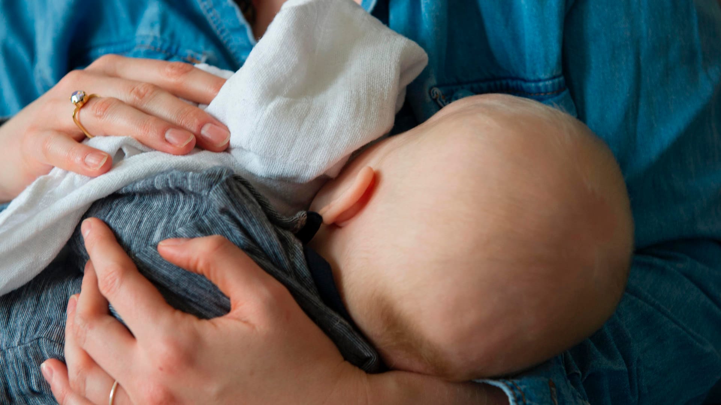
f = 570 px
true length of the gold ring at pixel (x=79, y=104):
0.020 m
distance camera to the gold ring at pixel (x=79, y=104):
0.251 m
